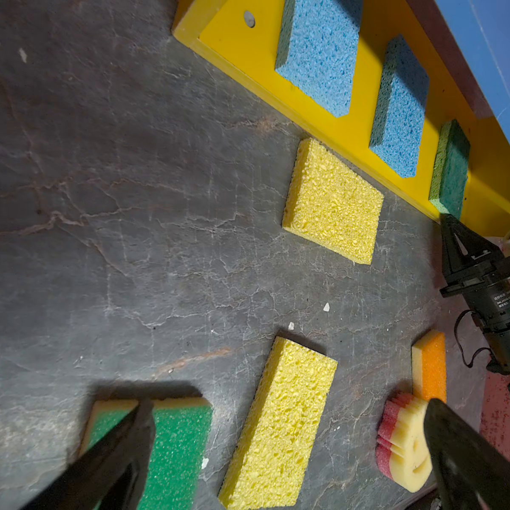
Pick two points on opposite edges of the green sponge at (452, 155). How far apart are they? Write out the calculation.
True size ≈ 12.3 cm
Opposite edges: (443, 212), (458, 123)
Size in pixels = √((458 − 443)² + (212 − 123)²) = 90 px
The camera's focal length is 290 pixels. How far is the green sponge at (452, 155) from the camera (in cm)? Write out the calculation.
Distance from the camera = focal length × true size ÷ size in pixels = 290 × 12.3 ÷ 90 = 39.6 cm
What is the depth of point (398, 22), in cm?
32.5
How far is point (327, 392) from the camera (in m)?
0.271
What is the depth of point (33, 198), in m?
0.142
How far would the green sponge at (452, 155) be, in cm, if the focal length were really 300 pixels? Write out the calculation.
Distance from the camera = focal length × true size ÷ size in pixels = 300 × 12.3 ÷ 90 = 41.0 cm
